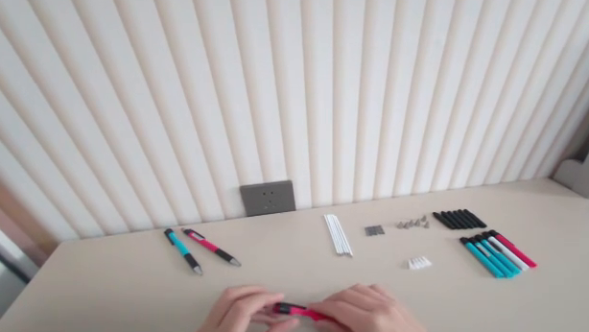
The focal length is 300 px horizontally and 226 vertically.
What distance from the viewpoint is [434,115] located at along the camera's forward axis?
47.1 cm

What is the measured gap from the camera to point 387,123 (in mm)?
468

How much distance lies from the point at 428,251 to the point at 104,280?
45.3cm

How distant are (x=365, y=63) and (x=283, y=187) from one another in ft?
0.970

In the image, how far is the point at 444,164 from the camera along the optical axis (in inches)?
21.81

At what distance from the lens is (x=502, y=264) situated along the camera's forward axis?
425 millimetres

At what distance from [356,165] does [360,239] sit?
15.7 cm

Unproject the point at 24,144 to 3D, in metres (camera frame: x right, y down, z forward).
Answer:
(-1.174, -0.135, 1.423)

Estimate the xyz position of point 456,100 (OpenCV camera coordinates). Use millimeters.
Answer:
(258, -139, 452)

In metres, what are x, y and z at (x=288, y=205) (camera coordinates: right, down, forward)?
(-0.009, 0.092, 0.563)

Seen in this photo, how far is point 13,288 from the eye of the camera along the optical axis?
1.836 ft

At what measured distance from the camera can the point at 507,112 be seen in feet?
1.587

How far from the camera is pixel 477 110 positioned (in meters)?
0.474

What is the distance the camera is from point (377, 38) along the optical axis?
37.0cm

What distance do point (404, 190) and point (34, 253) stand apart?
675 mm

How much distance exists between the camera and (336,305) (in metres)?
0.331

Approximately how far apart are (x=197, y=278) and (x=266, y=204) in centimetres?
17.2

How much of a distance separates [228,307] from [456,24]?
1.647 feet
